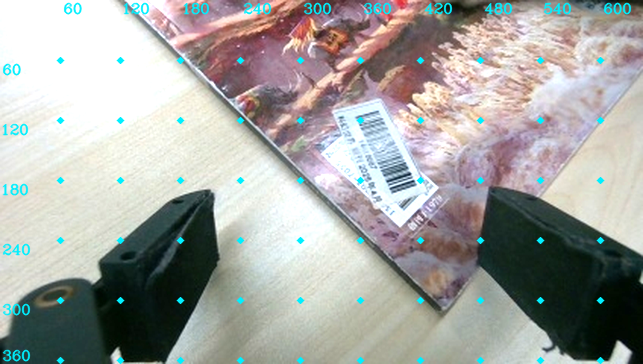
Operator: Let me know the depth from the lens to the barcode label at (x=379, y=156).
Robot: Approximately 11.3 centimeters.
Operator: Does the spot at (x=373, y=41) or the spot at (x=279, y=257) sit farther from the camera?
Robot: The spot at (x=373, y=41), it's more distant.
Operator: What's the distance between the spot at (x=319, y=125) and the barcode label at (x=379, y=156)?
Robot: They're about 2.4 centimeters apart.
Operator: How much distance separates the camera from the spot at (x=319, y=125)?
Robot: Roughly 11.8 centimeters.
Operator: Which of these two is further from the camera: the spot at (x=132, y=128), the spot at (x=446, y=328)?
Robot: The farther one is the spot at (x=132, y=128).
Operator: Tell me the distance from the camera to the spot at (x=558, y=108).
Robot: Roughly 12.5 centimeters from the viewpoint.
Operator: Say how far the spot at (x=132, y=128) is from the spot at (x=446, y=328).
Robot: They're about 12.8 centimeters apart.
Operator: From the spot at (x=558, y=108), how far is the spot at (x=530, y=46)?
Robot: They're about 3.2 centimeters apart.
